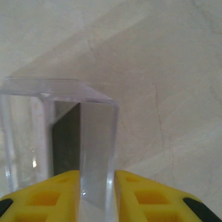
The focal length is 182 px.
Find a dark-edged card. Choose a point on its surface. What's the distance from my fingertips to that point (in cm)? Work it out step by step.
Where the fingertips would meet: at (97, 180), depth ≈ 9.3 cm
Dark-edged card: at (66, 138), depth ≈ 15.6 cm
Forward = object depth - fingertip depth = 15.6 - 9.3 = 6.3 cm
Right of the fingertips ≈ -2.5 cm
Down from the fingertips ≈ -1.2 cm
Straight-line distance = √(forward² + right² + down²) = √(6.3² + (-2.5)² + (-1.2)²) = 6.9 cm
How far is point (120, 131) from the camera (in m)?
0.156
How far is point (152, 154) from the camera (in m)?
0.162
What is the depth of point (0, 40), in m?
0.136
